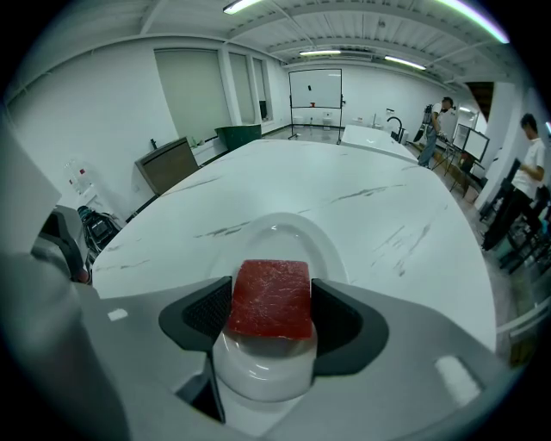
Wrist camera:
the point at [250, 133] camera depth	2581 millimetres.
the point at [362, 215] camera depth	173 millimetres.
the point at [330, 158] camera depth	323 millimetres.
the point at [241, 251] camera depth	151 millimetres.
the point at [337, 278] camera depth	111 millimetres.
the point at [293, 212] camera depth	193 millimetres.
